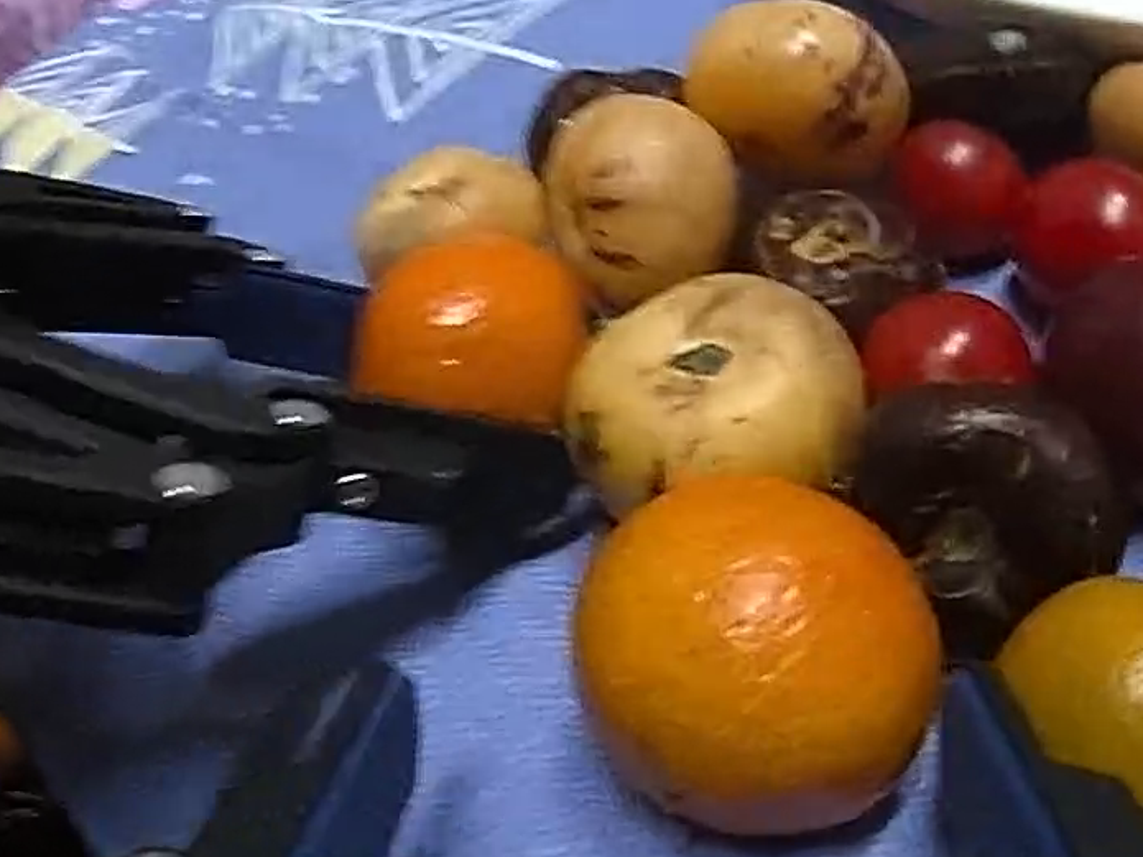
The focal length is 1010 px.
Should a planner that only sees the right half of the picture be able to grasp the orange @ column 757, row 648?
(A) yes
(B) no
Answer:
(A) yes
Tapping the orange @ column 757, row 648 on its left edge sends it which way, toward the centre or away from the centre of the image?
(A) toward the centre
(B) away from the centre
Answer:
(B) away from the centre
